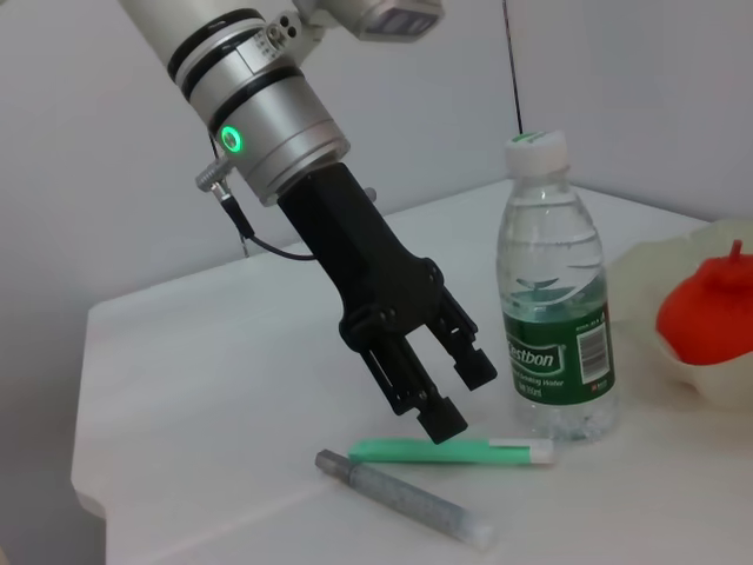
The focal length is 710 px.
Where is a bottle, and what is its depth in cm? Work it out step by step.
Location: (550, 258)
Edges: (537, 134), (567, 440)
Size in the image = √((567 − 537)² + (440 − 134)²) = 307 px
True size ≈ 17.5 cm
Depth = focal length × true size ÷ size in the image = 710 × 17.5 ÷ 307 = 40.5 cm
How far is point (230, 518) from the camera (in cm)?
41.7
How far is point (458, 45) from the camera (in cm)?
90.9
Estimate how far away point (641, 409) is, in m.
0.434
